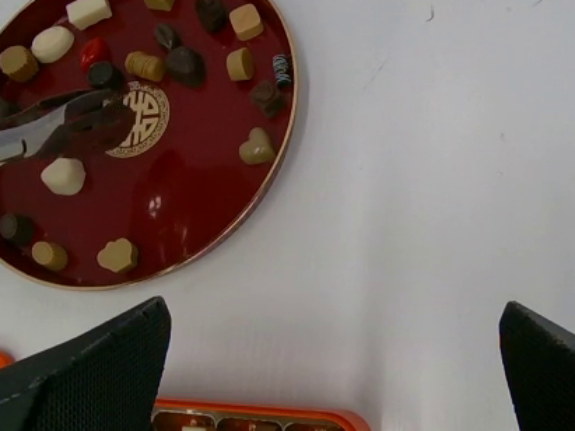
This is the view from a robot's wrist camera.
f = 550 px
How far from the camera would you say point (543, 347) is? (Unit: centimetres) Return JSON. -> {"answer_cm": 11.1}
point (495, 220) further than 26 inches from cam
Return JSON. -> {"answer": false}
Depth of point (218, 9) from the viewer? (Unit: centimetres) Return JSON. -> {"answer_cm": 47.6}
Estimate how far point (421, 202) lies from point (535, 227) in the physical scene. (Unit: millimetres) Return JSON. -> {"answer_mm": 80}
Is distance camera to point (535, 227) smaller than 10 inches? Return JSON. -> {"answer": false}
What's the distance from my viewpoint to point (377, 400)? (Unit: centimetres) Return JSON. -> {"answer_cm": 35.7}
